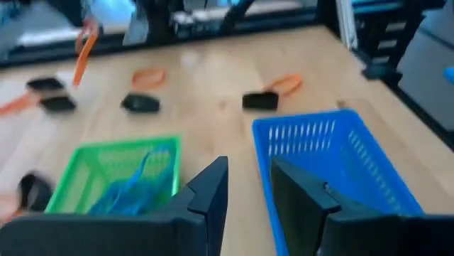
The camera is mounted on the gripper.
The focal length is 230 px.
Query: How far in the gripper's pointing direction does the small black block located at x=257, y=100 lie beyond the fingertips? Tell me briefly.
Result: The small black block located at x=257, y=100: 22.6 centimetres.
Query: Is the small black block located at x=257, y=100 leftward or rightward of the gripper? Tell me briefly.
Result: Right, as far as I can tell.
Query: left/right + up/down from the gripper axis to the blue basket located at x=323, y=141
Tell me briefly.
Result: Move the gripper 10.1 centimetres right and 5.0 centimetres down.
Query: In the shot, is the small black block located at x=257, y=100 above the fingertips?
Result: Yes.
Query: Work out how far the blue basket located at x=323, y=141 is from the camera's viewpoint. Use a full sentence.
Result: The camera is 27.0 centimetres from the blue basket located at x=323, y=141.
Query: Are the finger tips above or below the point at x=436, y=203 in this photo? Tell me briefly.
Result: In the photo, the finger tips are above the point at x=436, y=203.
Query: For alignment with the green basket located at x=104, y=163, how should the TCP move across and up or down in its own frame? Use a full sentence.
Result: It's 14.8 centimetres left and 6.5 centimetres down in the gripper's frame.
